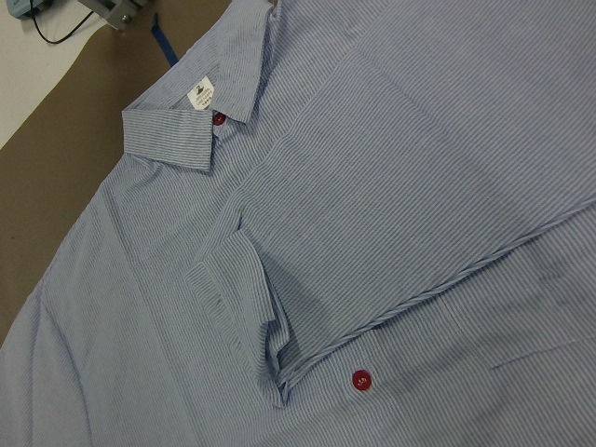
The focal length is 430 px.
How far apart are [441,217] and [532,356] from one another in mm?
95

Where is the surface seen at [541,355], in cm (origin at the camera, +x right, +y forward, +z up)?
(13.9, 24.6, -7.6)

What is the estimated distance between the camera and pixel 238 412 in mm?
328

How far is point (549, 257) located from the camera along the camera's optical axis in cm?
25.1

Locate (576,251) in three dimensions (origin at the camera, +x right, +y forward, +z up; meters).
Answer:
(0.159, 0.245, -0.017)

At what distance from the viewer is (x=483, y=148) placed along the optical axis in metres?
0.270

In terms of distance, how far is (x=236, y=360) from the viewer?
1.098 ft

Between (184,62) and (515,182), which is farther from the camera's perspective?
(184,62)

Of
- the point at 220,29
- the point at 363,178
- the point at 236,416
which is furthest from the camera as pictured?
the point at 220,29

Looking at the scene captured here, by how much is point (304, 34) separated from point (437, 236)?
7.68 inches

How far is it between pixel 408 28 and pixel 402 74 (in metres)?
0.034

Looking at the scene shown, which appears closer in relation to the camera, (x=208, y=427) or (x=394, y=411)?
(x=394, y=411)

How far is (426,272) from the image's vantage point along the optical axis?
0.906 ft

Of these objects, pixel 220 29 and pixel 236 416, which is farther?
pixel 220 29

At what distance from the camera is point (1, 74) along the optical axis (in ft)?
2.442

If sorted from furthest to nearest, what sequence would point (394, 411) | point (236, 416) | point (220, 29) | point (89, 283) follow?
point (89, 283)
point (220, 29)
point (236, 416)
point (394, 411)

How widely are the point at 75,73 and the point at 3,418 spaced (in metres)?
0.380

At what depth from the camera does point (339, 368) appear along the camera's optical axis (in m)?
0.295

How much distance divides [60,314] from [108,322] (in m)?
0.070

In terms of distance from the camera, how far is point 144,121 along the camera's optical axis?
40.3cm

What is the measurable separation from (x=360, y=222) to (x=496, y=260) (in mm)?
89

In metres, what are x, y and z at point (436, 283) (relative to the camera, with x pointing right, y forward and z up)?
(0.087, 0.272, -0.039)

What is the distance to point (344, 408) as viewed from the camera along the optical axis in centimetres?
29.1
